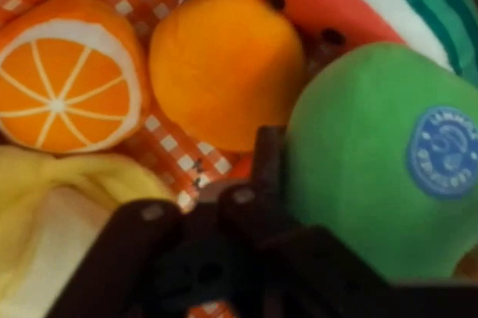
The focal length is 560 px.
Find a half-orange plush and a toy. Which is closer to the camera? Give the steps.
Half-orange plush: at (62, 64), depth ≈ 17.7 cm
Toy: at (400, 144), depth ≈ 13.7 cm
Comparison: 13.7 < 17.7
Closer to the camera: toy
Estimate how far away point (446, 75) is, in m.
0.152
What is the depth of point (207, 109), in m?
0.185
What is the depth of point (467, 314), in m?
0.089
